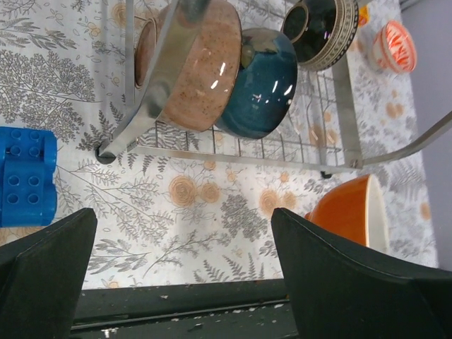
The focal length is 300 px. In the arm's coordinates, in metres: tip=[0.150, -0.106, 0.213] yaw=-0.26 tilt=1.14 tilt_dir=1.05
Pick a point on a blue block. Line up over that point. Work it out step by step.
Blue block: at (22, 157)
Going straight down, the gripper lands at: (93, 222)
Offset right in the image ~ -0.074 m
Offset up in the image ~ 0.060 m
Image right, in the arm's axes = (cos(yaw), sin(yaw)) = (cos(-0.26), sin(-0.26)) = (0.966, -0.257)
Image up, in the arm's axes = (-sin(yaw), cos(yaw)) = (0.257, 0.966)
Move = offset right * image right + offset up * image up = -0.074 * (0.966, -0.257) + 0.060 * (0.257, 0.966) = (-0.056, 0.077) m
Target = tip + move = (0.150, -0.106) + (-0.056, 0.077) = (0.094, -0.029) m
Distance to move = sqrt((-0.056)**2 + 0.077**2) = 0.095 m
Lined up before moving (within 0.02 m)? 0.095 >= 0.02, so no
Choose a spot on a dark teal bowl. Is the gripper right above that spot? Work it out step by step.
Dark teal bowl: at (253, 114)
Going straight down, the gripper lands at: (93, 222)
Offset right in the image ~ 0.124 m
Offset up in the image ~ 0.106 m
Image right, in the arm's axes = (cos(yaw), sin(yaw)) = (cos(-0.26), sin(-0.26)) = (0.966, -0.257)
Image up, in the arm's axes = (-sin(yaw), cos(yaw)) = (0.257, 0.966)
Move = offset right * image right + offset up * image up = 0.124 * (0.966, -0.257) + 0.106 * (0.257, 0.966) = (0.147, 0.071) m
Target = tip + move = (0.150, -0.106) + (0.147, 0.071) = (0.297, -0.035) m
Distance to move = sqrt(0.147**2 + 0.071**2) = 0.163 m
Lined up (within 0.02 m)? 0.163 >= 0.02, so no
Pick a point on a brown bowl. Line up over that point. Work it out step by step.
Brown bowl: at (195, 105)
Going straight down, the gripper lands at: (93, 222)
Offset right in the image ~ 0.054 m
Offset up in the image ~ 0.098 m
Image right, in the arm's axes = (cos(yaw), sin(yaw)) = (cos(-0.26), sin(-0.26)) = (0.966, -0.257)
Image up, in the arm's axes = (-sin(yaw), cos(yaw)) = (0.257, 0.966)
Move = offset right * image right + offset up * image up = 0.054 * (0.966, -0.257) + 0.098 * (0.257, 0.966) = (0.077, 0.081) m
Target = tip + move = (0.150, -0.106) + (0.077, 0.081) = (0.227, -0.025) m
Distance to move = sqrt(0.077**2 + 0.081**2) = 0.112 m
Lined up before moving (within 0.02 m)? 0.112 >= 0.02, so no
